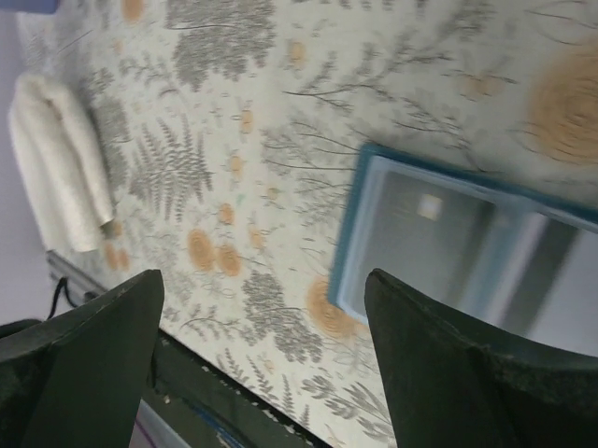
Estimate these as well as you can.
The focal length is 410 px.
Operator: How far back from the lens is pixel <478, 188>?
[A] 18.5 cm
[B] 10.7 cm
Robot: A
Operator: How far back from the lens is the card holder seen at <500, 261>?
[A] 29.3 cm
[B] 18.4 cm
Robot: B
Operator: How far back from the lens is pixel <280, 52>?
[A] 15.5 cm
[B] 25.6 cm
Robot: B
